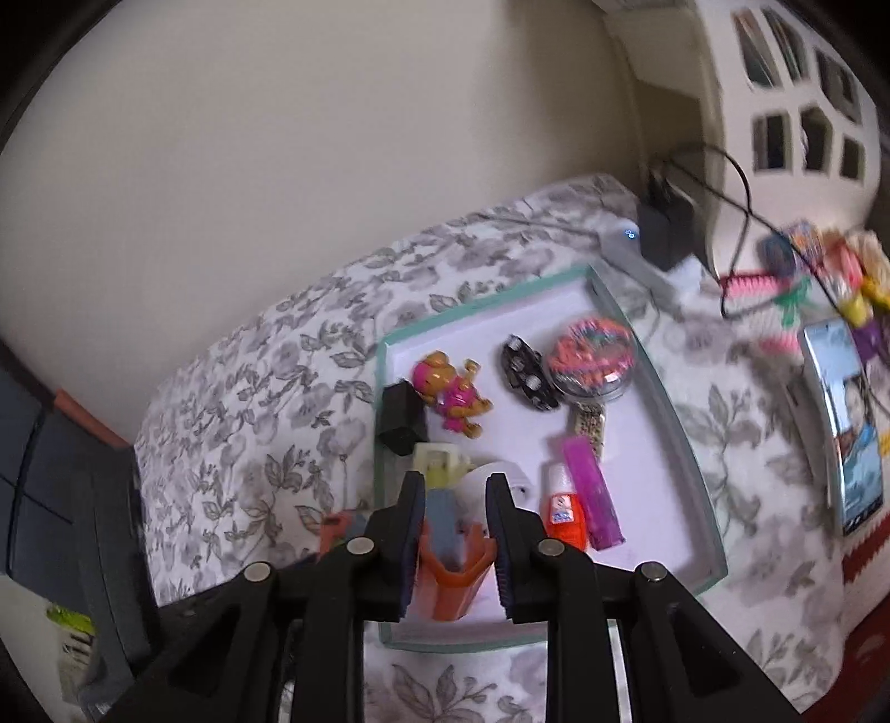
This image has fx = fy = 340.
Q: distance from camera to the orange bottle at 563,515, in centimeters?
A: Estimated at 20.0 centimeters.
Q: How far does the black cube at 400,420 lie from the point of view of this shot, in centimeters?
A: Looks like 26.9 centimeters.
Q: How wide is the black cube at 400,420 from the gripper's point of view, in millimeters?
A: It's about 42 millimeters across.
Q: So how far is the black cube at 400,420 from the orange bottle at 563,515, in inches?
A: About 5.6 inches, straight-line.
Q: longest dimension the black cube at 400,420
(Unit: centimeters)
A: Approximately 6.2 centimeters.
